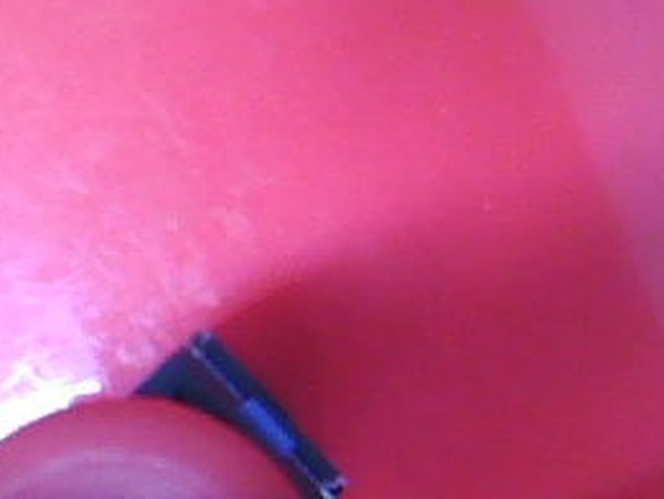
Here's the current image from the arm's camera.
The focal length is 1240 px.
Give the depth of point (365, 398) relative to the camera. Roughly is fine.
19 centimeters.
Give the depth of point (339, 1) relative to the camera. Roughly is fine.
19 centimeters.
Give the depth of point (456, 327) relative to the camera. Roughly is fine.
19 centimeters.
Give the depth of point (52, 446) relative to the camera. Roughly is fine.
11 centimeters.
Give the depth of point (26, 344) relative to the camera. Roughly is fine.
19 centimeters.
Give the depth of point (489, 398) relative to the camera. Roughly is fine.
19 centimeters.
